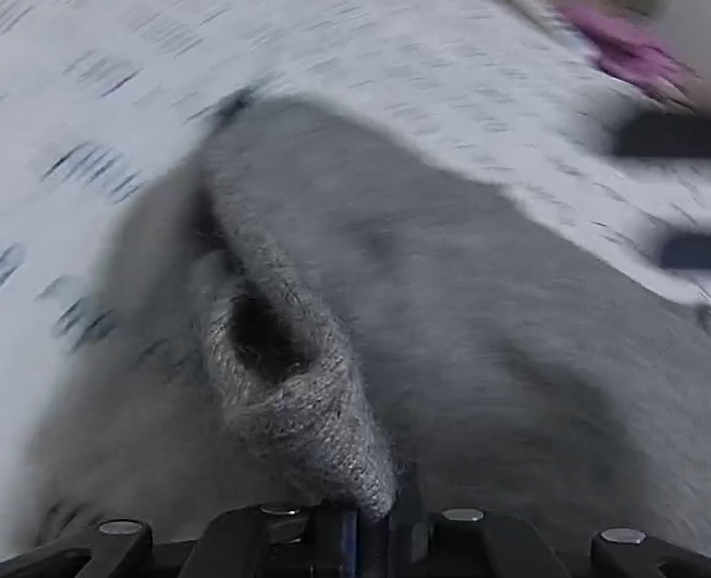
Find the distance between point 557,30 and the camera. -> 106.4 centimetres from the camera.
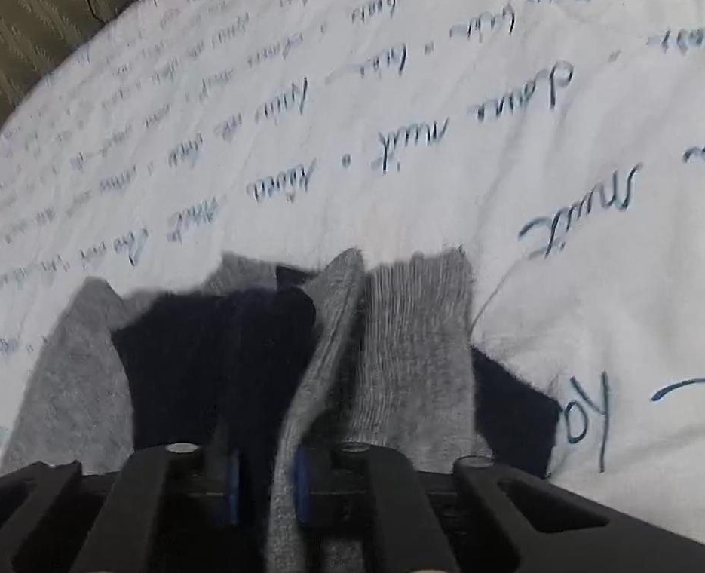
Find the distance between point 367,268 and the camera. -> 19.4 centimetres from the camera.
